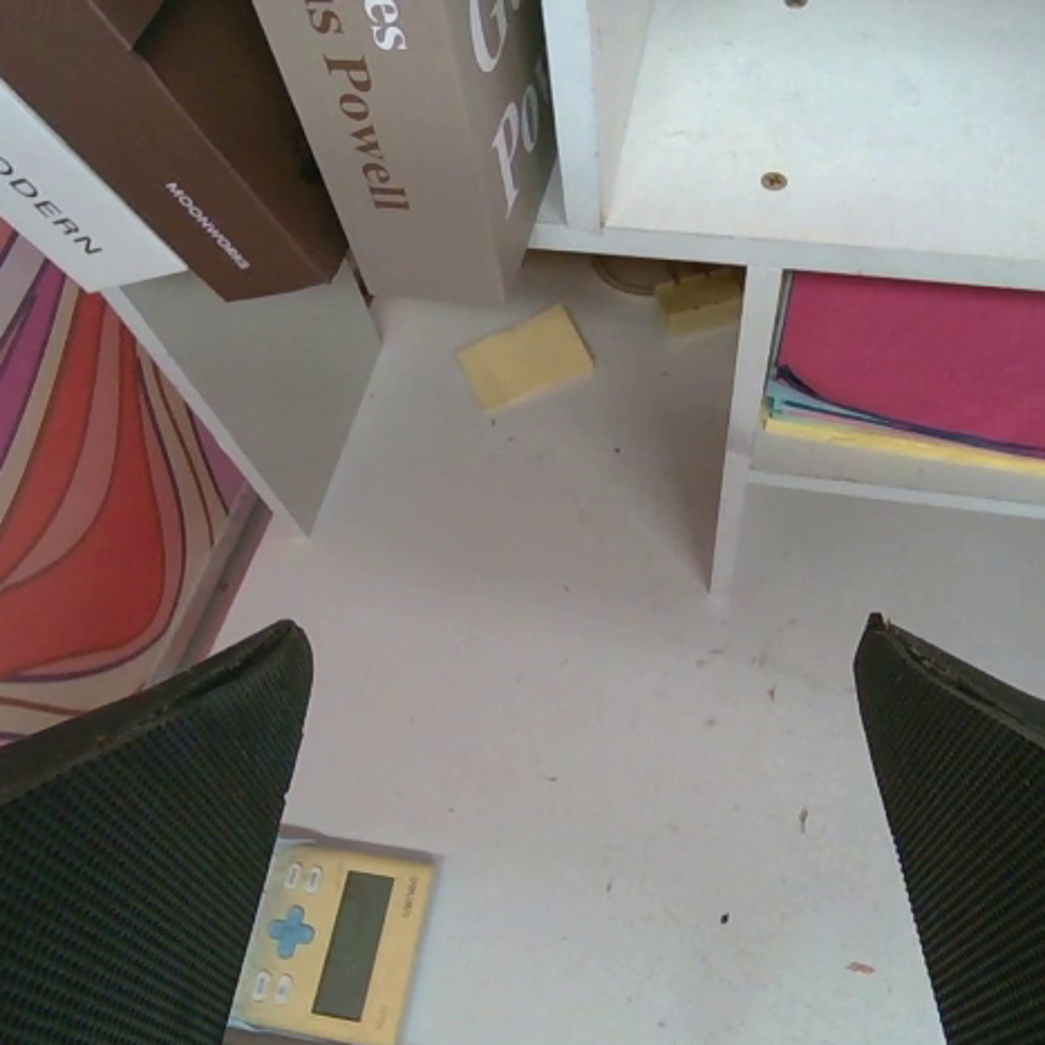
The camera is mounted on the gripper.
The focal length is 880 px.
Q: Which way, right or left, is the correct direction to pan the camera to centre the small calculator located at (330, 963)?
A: Left.
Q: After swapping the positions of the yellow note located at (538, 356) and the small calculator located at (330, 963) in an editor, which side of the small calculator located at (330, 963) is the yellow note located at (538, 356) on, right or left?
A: Left.
